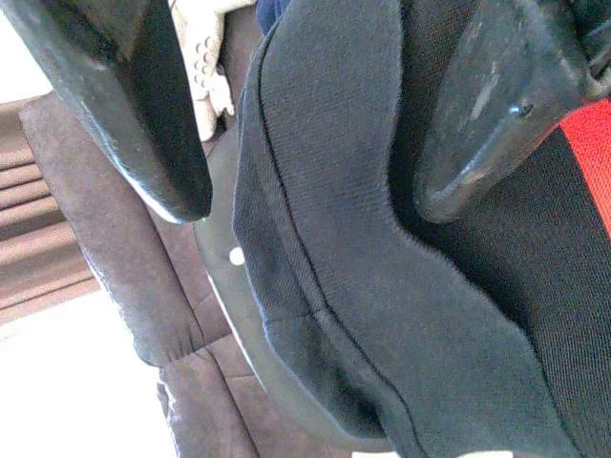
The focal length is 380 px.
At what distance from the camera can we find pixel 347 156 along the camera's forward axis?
0.107 metres

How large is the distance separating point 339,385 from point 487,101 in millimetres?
126

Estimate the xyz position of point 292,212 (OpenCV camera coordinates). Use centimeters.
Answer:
(-0.5, -0.7, 12.7)

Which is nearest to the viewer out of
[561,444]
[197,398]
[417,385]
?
[561,444]

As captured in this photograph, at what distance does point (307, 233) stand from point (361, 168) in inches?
1.27

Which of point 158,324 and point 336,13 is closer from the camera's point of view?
point 336,13

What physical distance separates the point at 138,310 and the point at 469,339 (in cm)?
96.9

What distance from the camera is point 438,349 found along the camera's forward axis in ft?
0.413

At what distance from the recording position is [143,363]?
0.981 m

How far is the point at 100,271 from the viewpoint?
0.970 metres

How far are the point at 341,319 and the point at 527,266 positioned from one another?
0.064 m

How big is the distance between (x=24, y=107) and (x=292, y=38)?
3.832 feet

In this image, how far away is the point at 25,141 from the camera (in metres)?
1.050

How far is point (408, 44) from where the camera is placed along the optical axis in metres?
0.093

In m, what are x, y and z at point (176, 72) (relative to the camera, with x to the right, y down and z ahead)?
(-0.025, -0.031, 0.073)

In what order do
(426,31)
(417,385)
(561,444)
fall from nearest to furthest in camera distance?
1. (426,31)
2. (561,444)
3. (417,385)

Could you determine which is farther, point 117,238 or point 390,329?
point 117,238

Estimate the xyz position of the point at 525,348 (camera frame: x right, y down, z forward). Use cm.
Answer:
(6.2, 3.3, 10.8)

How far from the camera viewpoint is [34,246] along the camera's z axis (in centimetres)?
106.8

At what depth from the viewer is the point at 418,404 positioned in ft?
0.461

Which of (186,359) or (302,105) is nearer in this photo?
(302,105)

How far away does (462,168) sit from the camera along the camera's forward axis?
0.075 metres

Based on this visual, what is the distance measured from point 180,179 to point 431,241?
6.9 centimetres
